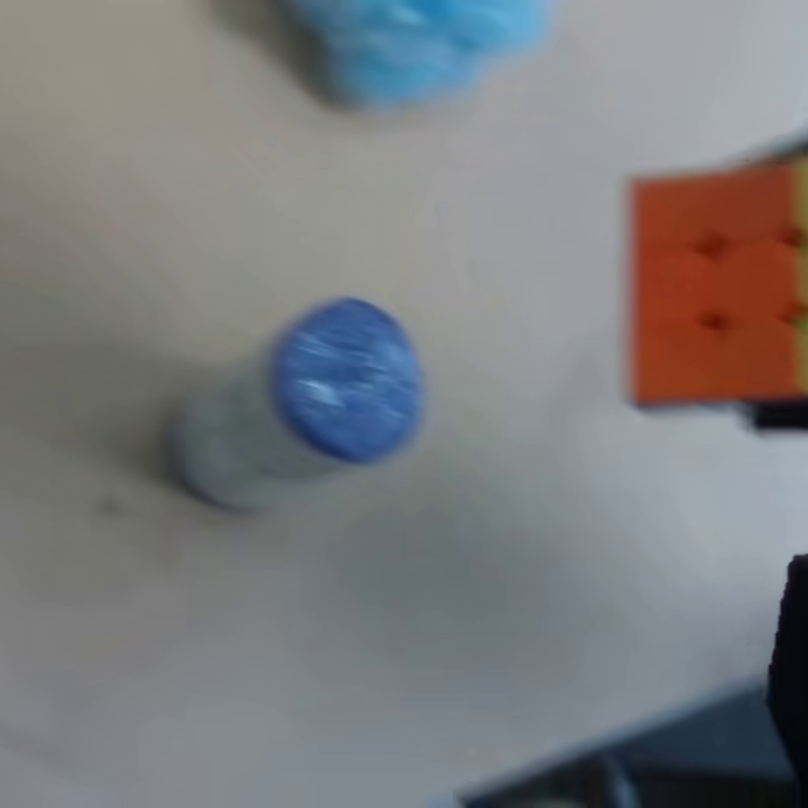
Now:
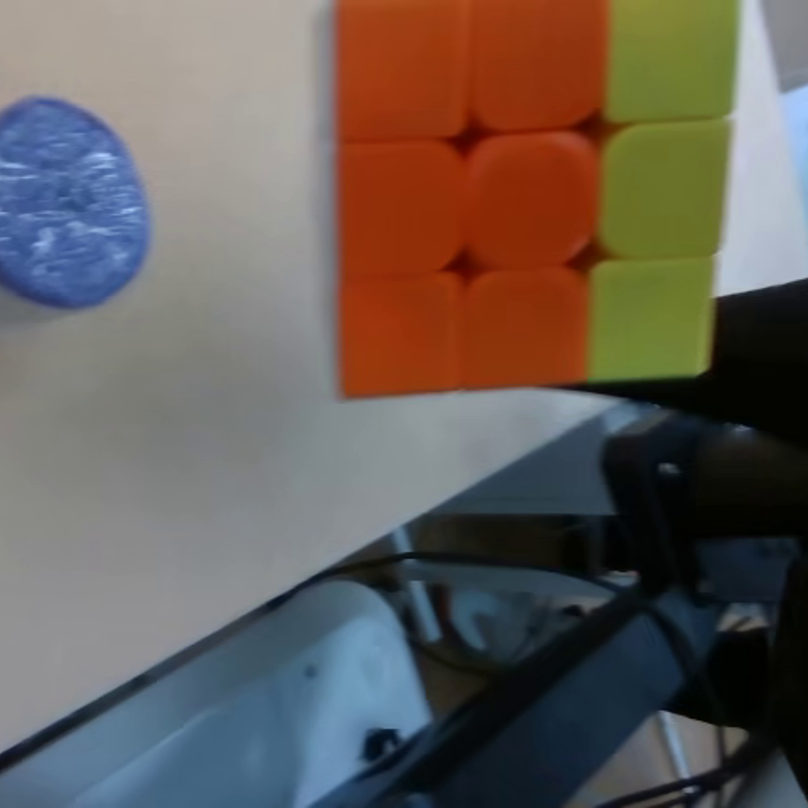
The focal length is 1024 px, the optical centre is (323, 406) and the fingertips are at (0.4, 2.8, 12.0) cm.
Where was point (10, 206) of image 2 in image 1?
[318, 377]
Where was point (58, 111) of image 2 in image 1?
[361, 309]
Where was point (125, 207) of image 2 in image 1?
[403, 386]
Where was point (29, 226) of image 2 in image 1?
[330, 393]
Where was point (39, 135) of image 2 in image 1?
[346, 325]
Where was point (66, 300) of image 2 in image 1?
[350, 454]
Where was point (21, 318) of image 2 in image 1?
[308, 473]
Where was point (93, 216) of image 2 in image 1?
[378, 389]
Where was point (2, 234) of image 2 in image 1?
[309, 398]
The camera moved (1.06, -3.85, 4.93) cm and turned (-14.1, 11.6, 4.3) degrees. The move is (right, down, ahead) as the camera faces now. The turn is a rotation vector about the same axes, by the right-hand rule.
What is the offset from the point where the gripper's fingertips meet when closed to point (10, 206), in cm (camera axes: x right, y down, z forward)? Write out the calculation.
Same point in image 1: (318, 377)
Lens distortion: small
With the camera's turn undone = (318, 377) rotated by (14.1, -11.6, -4.3) degrees = (90, 122)
Shift in y = 122 - 206 = -84 px
Pixels from centre = 122 - 406 = -284 px
Depth = (focal length * move down - pixels from centre * move ahead) / shift = (1024 * (-3.85) - (-284) * 4.93) / (-84) = (-3942.4 - (-1400.12)) / (-84) = -2542.28 / (-84) = 30.3 cm
Right of the camera: about -9.1 cm
Down from the camera: about -5.8 cm
Offset = (right, down, depth) - fingertips = (-9.1, -5.8, 30.3) - (0.4, 2.8, 12.0) = (-9.5, -8.6, 18.3) cm
Would closing now pinch that exact spot? no
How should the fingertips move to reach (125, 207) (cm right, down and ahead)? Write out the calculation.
Same point in image 1: (403, 386)
Lens distortion: small
With the camera's turn undone = (403, 386) rotated by (14.1, -11.6, -4.3) degrees = (181, 128)
Shift in y = 128 - 207 = -79 px
Pixels from centre = 128 - 406 = -278 px
Depth = (focal length * move down - pixels from centre * move ahead) / shift = (1024 * (-3.85) - (-278) * 4.93) / (-79) = (-3942.4 - (-1370.54)) / (-79) = -2571.86 / (-79) = 32.6 cm
Right of the camera = (x - centre x) * depth / focal length = (125 - 323) * 32.6 / 1024 = -6.3 cm
Down from the camera = (y - centre y) * depth / focal length = (207 - 406) * 32.6 / 1024 = -6.3 cm
Offset = (right, down, depth) - fingertips = (-6.3, -6.3, 32.6) - (0.4, 2.8, 12.0) = (-6.7, -9.1, 20.6) cm
Would closing now pinch that exact spot? no
